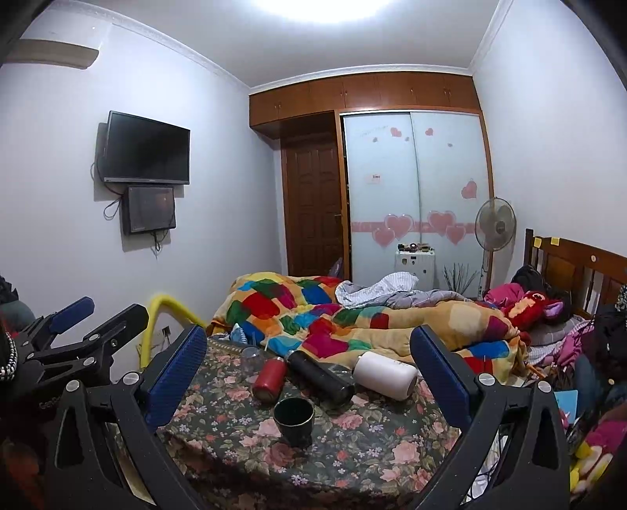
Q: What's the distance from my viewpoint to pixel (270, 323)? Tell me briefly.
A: In camera coordinates, pixel (270, 323) has a depth of 98.7 centimeters.
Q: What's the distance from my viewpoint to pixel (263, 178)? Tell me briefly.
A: In camera coordinates, pixel (263, 178) has a depth of 285.9 centimeters.
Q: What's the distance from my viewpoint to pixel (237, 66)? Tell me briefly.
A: In camera coordinates, pixel (237, 66) has a depth of 177.6 centimeters.
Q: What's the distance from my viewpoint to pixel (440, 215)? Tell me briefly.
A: In camera coordinates, pixel (440, 215) has a depth of 203.9 centimeters.
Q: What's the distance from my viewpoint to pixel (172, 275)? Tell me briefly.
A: In camera coordinates, pixel (172, 275) has a depth of 154.8 centimeters.
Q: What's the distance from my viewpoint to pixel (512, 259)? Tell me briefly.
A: In camera coordinates, pixel (512, 259) has a depth of 148.6 centimeters.
